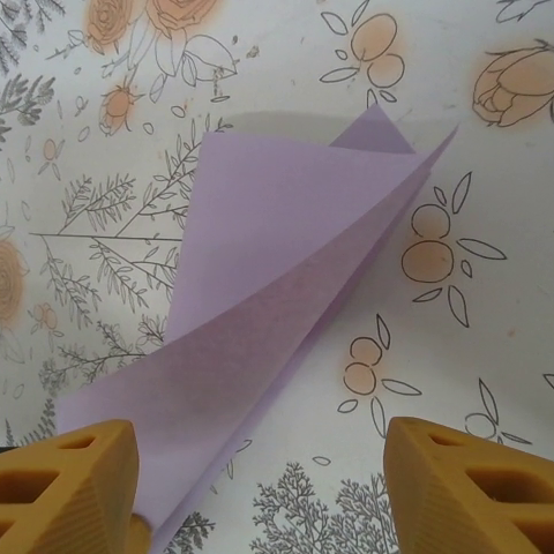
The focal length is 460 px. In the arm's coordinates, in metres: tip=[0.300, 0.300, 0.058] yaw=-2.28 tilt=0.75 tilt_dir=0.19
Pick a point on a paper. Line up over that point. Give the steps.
Paper: at (271, 259)
Spot straight below the gripper: (350, 393)
Offset right in the image ≈ -0.023 m
Offset up in the image ≈ 0.038 m
Image right, in the arm's axes = (cos(yaw), sin(yaw)) = (cos(-2.28), sin(-2.28)) = (-0.651, -0.759)
Image up, in the arm's axes = (-sin(yaw), cos(yaw)) = (0.759, -0.651)
Move = offset right * image right + offset up * image up = -0.023 * (-0.651, -0.759) + 0.038 * (0.759, -0.651) = (0.044, -0.007) m
Goal = tip + move = (0.300, 0.300) + (0.044, -0.007) = (0.344, 0.293) m
Length of the move = sqrt(0.044^2 + (-0.007)^2) = 0.045 m
Lined up to begin with (within 0.02 m)? 0.045 >= 0.02, so no
